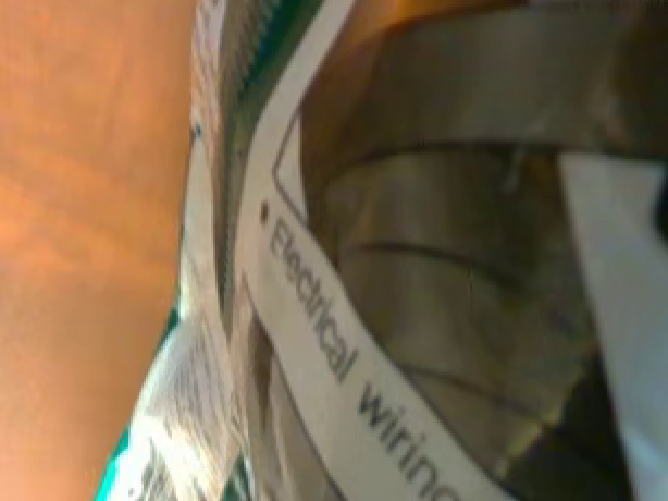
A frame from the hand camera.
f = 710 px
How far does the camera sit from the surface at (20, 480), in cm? approximately 33 cm
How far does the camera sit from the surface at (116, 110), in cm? approximately 34 cm
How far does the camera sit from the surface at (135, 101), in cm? approximately 35 cm
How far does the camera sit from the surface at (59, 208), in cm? approximately 33 cm
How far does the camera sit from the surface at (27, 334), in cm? approximately 33 cm
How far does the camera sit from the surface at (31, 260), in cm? approximately 33 cm
